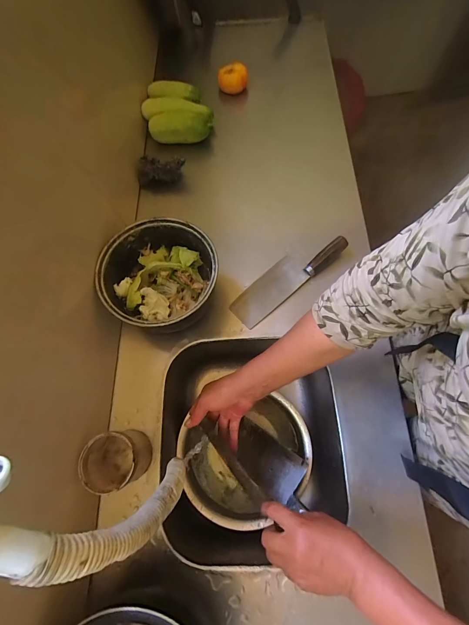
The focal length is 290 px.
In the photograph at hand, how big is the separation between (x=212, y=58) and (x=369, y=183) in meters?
1.159

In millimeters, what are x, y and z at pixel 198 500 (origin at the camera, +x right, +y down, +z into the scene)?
(-68, 356, 553)

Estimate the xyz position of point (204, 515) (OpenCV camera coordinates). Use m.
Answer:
(-0.055, 0.376, 0.538)

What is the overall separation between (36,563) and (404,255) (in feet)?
1.162

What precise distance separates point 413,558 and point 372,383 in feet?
0.903

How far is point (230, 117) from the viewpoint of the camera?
80.1cm

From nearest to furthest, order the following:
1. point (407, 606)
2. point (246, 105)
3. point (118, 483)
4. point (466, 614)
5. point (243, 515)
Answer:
point (407, 606) → point (118, 483) → point (243, 515) → point (246, 105) → point (466, 614)

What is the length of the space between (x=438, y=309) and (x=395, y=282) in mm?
48

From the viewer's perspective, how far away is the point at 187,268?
0.573 meters

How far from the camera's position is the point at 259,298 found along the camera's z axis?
579 mm

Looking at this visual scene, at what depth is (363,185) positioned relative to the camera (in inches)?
68.75

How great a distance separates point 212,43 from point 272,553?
1.327 metres

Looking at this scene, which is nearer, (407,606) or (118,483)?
(407,606)

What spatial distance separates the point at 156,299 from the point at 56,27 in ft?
3.556

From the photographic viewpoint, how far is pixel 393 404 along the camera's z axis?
55.0 centimetres

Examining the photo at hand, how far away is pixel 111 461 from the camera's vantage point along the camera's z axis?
19.39 inches

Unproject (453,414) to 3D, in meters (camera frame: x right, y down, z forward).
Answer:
(0.231, 0.108, 0.308)

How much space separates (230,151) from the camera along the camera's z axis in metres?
0.833

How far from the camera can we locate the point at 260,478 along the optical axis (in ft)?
1.808

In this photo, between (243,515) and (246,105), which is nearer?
(243,515)

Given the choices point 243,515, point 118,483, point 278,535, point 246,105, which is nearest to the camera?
point 278,535

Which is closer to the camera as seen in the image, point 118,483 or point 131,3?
point 118,483

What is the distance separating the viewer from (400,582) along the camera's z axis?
0.312 metres
